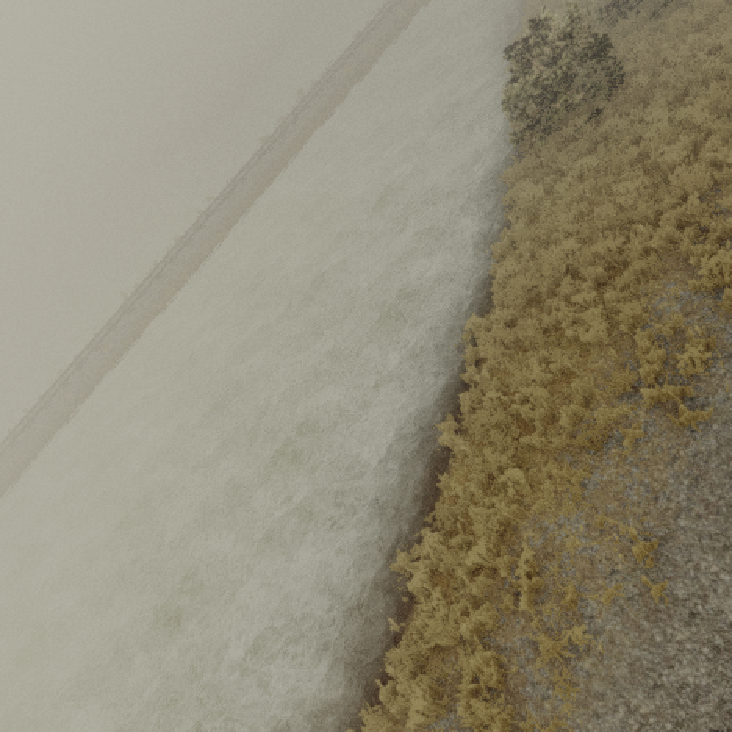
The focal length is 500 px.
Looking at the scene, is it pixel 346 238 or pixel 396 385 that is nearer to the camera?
pixel 396 385

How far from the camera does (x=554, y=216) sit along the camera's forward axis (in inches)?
507

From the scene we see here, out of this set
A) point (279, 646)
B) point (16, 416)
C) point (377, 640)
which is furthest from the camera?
point (16, 416)

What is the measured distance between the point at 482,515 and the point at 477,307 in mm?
5712

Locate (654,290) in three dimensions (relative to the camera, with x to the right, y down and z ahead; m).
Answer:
(5.55, -1.50, 10.28)

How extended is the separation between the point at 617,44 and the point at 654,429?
542 inches

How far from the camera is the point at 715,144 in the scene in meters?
11.2

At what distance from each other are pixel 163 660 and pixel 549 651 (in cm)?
972

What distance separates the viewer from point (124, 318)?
29196 millimetres

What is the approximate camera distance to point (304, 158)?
3039 centimetres

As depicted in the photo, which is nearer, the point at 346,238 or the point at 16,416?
the point at 346,238

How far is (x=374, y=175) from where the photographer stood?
22507 millimetres

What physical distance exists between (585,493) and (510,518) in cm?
128

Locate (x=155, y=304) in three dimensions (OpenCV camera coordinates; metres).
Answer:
(-12.52, -3.69, 28.50)

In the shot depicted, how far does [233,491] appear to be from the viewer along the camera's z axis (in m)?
14.7

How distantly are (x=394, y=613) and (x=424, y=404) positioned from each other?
4675 mm

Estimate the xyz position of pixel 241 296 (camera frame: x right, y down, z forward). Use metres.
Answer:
(-5.98, -3.34, 23.26)

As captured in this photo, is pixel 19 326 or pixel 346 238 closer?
pixel 346 238

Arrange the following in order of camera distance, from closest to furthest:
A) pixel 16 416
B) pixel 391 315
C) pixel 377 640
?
1. pixel 377 640
2. pixel 391 315
3. pixel 16 416

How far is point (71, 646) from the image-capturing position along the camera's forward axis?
14790mm

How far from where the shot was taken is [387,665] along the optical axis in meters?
8.42

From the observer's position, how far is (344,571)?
10.6m
